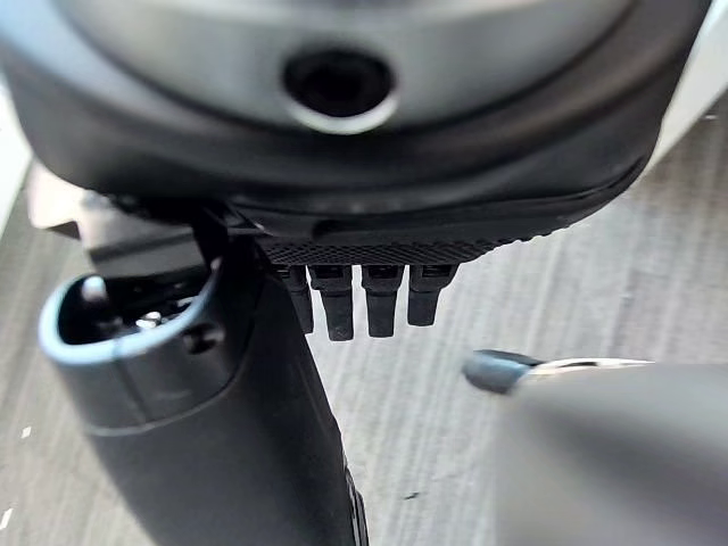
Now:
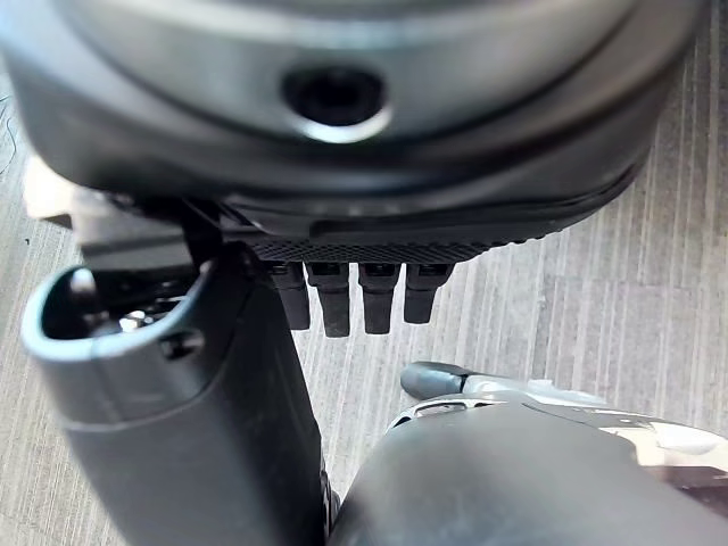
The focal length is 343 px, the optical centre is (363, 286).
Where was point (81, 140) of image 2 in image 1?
on the gripper
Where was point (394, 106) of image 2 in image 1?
moved
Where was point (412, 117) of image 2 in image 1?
moved
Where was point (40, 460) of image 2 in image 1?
hidden
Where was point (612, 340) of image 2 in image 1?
[696, 345]
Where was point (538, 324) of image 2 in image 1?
[618, 321]
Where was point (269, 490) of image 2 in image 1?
on the gripper
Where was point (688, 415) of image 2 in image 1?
out of view
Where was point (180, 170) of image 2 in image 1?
on the gripper
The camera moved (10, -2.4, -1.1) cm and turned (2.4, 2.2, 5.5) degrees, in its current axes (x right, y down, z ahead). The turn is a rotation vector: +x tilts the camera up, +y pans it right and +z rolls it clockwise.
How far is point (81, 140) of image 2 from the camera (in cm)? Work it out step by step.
Same point in image 1: it moves with the camera, so can't triangulate
Depth ≈ 4.7 cm
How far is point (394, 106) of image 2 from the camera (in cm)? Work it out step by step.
Same point in image 1: it moved, so can't triangulate
Depth ≈ 4.7 cm
